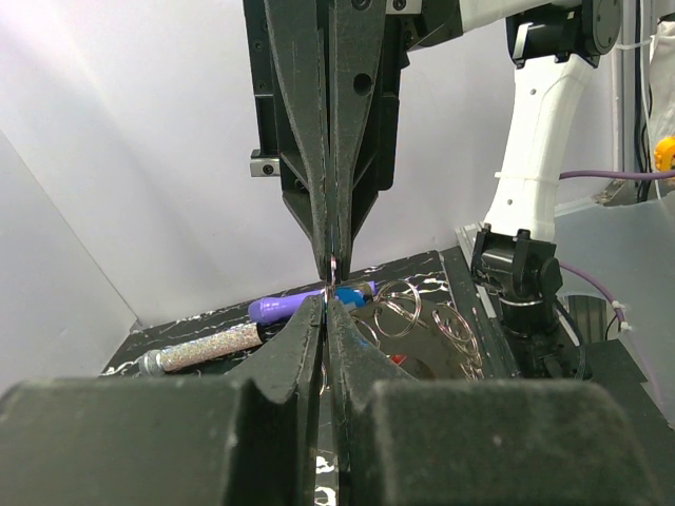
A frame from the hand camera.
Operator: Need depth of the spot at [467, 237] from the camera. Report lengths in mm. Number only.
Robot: 759
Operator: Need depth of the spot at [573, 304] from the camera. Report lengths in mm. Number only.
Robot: 548
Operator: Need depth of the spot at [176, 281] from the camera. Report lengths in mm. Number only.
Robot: 896
